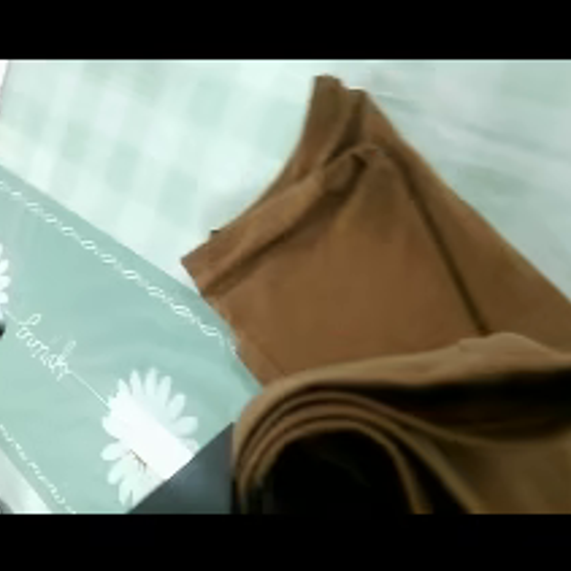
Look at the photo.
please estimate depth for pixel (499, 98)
Pixel (499, 98) sits about 0.361 m away.
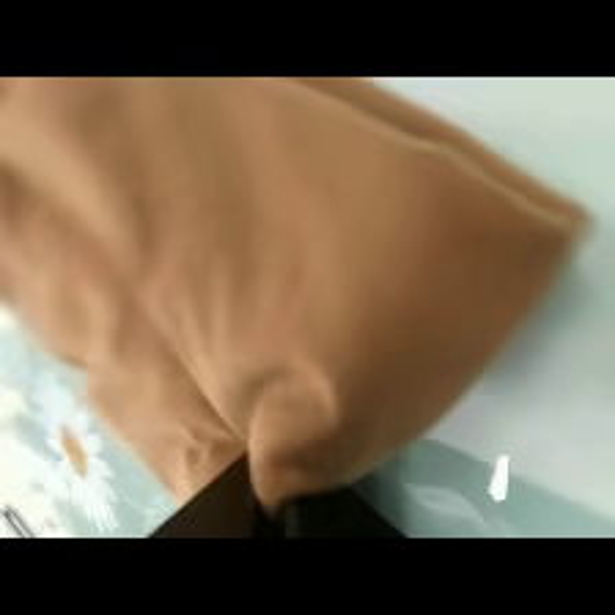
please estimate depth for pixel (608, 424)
Pixel (608, 424) sits about 0.133 m away.
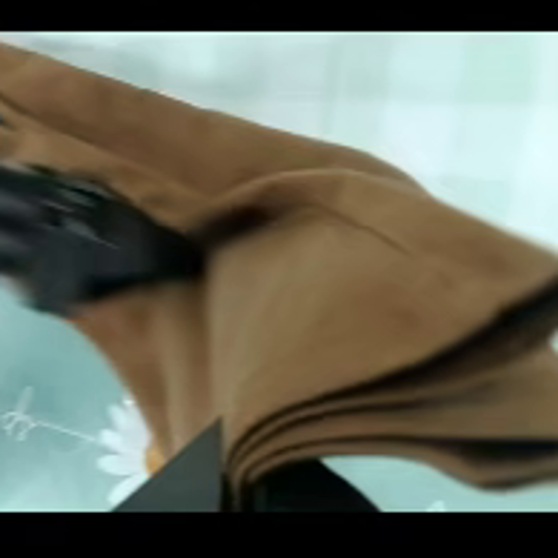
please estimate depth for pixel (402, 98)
Pixel (402, 98) sits about 0.397 m away.
